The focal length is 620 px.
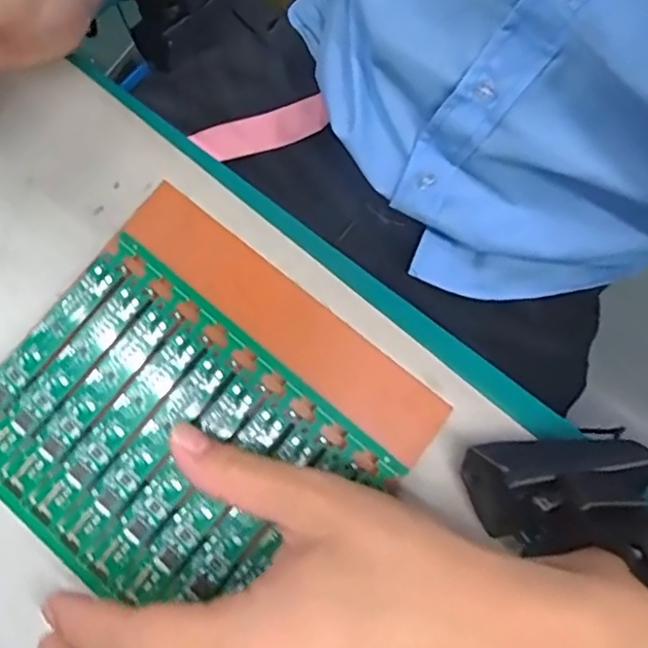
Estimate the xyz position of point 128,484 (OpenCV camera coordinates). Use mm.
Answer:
(-85, 68, 271)

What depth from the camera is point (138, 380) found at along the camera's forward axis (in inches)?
10.86

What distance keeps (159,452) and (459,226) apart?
278 millimetres

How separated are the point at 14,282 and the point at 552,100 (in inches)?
12.19

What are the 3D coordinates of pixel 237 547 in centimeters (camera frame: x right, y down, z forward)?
(-3.8, 9.1, 27.5)

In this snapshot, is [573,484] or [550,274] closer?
[573,484]

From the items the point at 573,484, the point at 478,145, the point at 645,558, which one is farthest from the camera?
the point at 478,145

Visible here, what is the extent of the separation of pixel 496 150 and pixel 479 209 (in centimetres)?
5.8

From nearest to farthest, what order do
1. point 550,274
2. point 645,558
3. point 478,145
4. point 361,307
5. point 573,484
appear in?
point 645,558 < point 573,484 < point 361,307 < point 478,145 < point 550,274

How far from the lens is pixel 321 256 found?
1.037 ft

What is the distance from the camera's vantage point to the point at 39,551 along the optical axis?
272mm

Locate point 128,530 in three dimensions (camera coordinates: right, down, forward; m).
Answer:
(-0.084, 0.086, 0.269)

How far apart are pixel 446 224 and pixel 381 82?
0.111 metres

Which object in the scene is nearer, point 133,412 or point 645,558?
point 645,558

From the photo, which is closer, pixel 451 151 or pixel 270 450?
pixel 270 450

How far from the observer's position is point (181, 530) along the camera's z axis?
0.892 ft

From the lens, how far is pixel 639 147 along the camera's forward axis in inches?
14.25

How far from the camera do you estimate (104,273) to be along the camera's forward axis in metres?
0.278

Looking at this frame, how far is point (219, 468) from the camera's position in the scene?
241 mm

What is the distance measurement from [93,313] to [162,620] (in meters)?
0.129

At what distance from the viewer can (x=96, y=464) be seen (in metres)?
0.269

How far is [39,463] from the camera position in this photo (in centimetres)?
26.6

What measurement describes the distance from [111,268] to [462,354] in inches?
6.79
